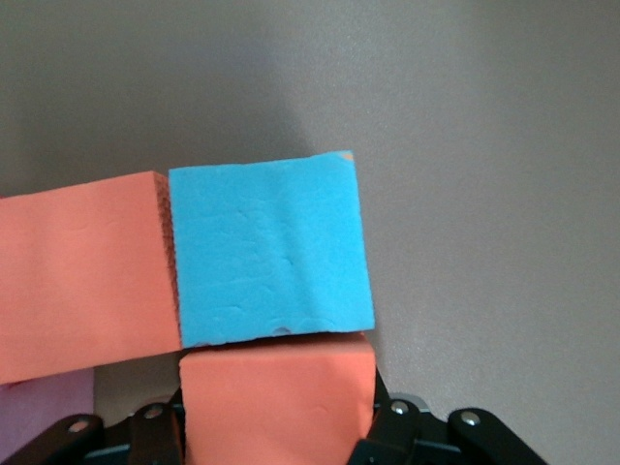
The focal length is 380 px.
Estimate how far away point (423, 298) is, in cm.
17.9
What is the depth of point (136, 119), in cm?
18.9
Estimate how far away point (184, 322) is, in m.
0.12
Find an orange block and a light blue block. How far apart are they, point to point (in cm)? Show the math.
Orange block: pixel (89, 293), depth ≈ 11.6 cm
Light blue block: pixel (269, 239), depth ≈ 12.0 cm
Offset across the image ≈ 5.8 cm
Depth offset = 12.0 - 11.6 = 0.4 cm
Total distance = √(offset across the image² + depth offset²) = √(5.8² + 0.4²) = 5.8 cm
